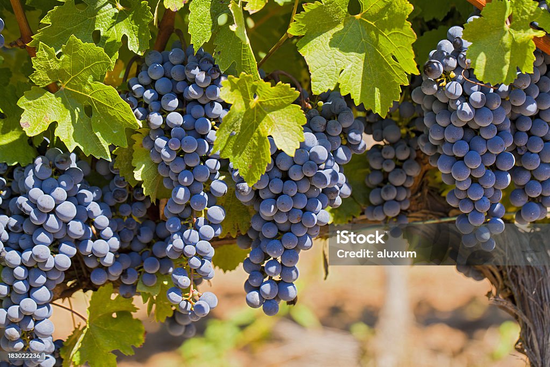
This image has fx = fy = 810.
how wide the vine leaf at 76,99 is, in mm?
approximately 94 millimeters
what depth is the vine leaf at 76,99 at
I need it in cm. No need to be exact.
approximately 59 centimeters
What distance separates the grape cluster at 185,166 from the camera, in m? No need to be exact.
approximately 0.60 meters
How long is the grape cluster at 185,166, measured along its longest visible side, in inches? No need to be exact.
approximately 8 inches
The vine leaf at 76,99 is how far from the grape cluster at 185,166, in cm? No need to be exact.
approximately 9 centimeters
